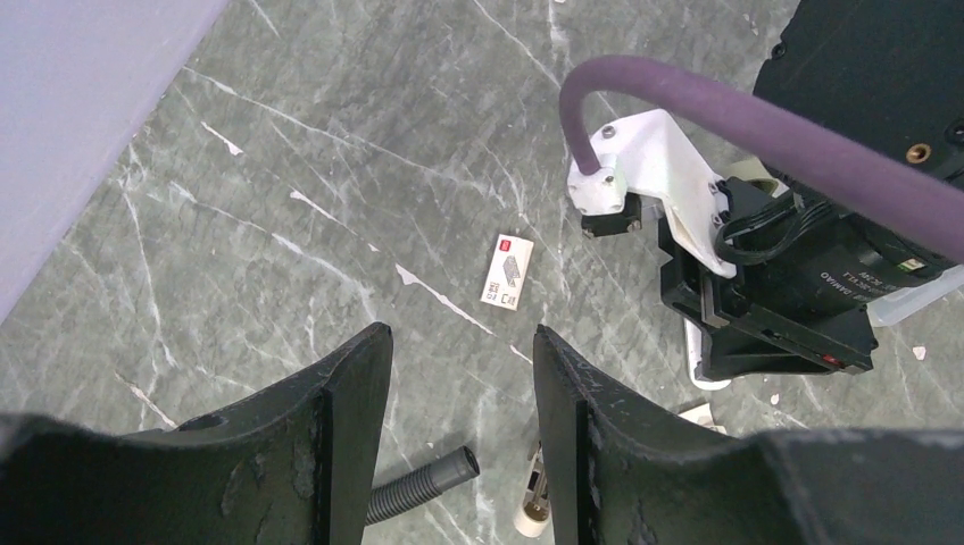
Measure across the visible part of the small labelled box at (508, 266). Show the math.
Real size ≈ 5.4 cm
Edge pixels: (498, 306), (516, 237)
Apparent size = √((516 - 498)² + (306 - 237)²) = 71 px
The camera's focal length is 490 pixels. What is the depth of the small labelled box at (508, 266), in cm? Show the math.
Distance = focal length × real size / apparent size = 490 × 5.4 / 71 = 37.3 cm
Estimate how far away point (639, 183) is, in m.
0.190
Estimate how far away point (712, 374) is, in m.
0.298
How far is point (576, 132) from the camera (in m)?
0.158
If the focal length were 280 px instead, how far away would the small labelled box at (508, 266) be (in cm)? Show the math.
Distance = focal length × real size / apparent size = 280 × 5.4 / 71 = 21.3 cm
